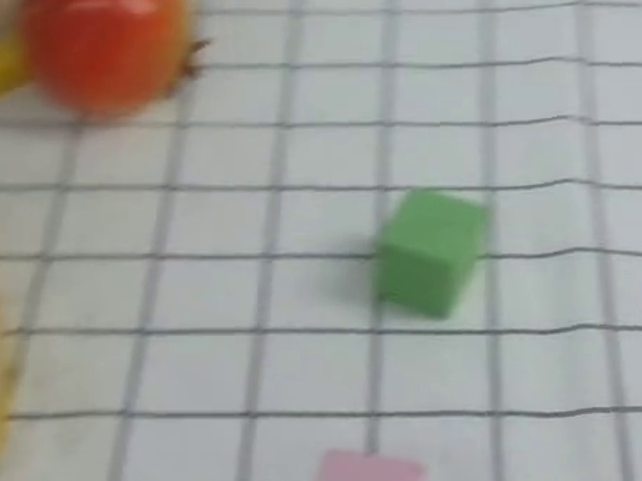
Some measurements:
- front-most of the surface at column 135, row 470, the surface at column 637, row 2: The surface at column 135, row 470
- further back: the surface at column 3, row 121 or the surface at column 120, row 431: The surface at column 3, row 121
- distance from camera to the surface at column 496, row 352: 51.5 cm
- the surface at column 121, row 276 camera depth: 55.1 cm
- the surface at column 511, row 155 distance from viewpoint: 58.3 cm
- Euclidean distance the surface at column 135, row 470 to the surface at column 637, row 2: 34.5 cm
